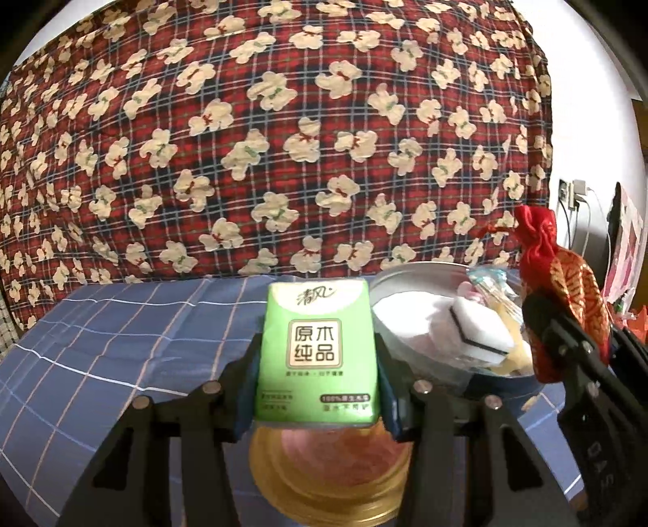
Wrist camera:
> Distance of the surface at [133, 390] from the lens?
0.191 m
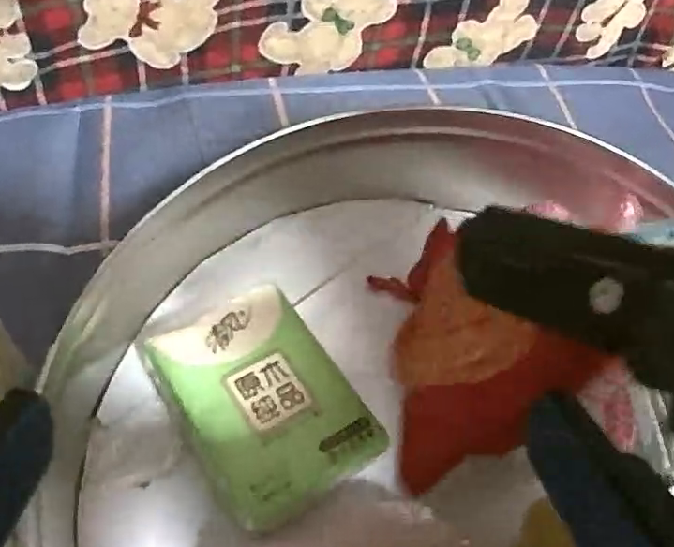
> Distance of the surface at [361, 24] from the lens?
0.303 m
